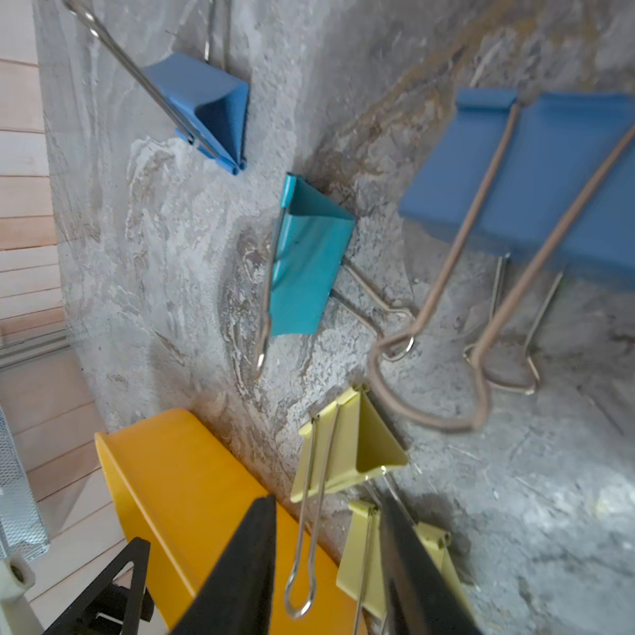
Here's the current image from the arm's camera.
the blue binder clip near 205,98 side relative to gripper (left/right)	left
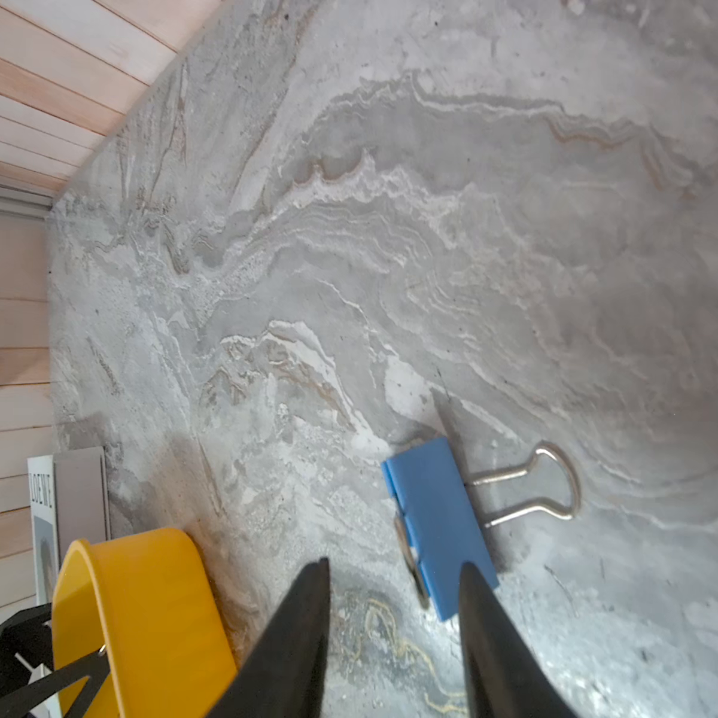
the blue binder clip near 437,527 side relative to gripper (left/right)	right
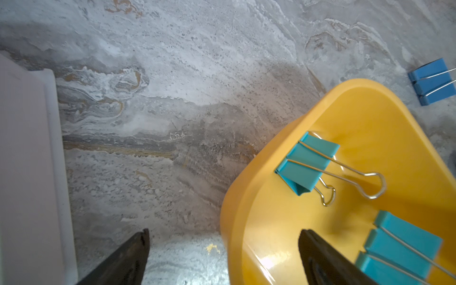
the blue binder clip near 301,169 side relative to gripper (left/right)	right
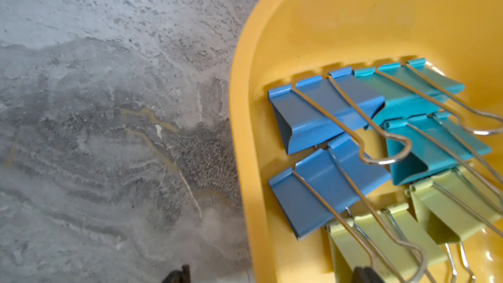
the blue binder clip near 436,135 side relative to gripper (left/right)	right
